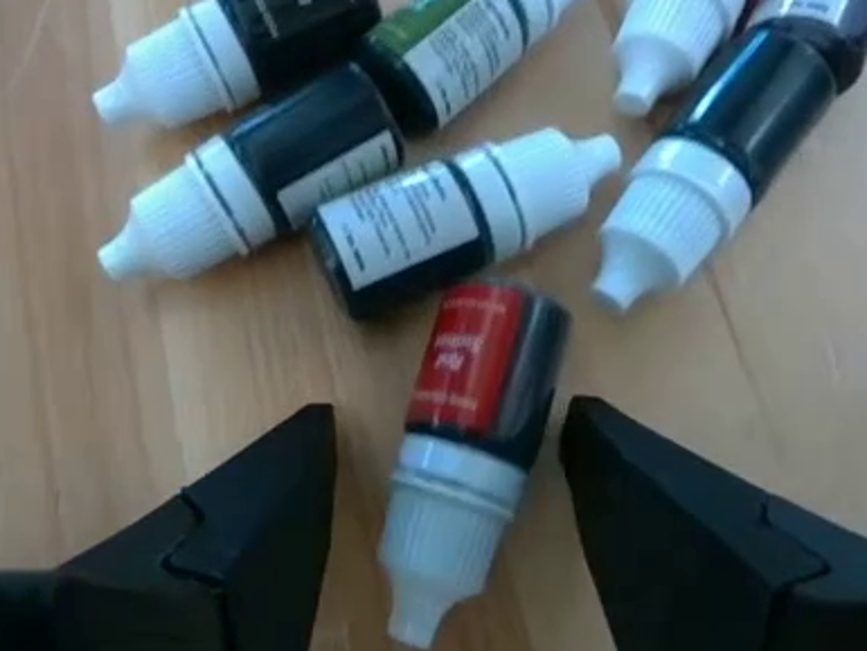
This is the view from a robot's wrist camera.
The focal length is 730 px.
Q: With fingertips that can travel 5cm in a straight line, would the gripper fail to reach the dark vial at (453, 219)?
A: no
Q: The red vial at (474, 408) won't move. To reach it, does the dark vial at (453, 219) go up or down in the image?
A: down
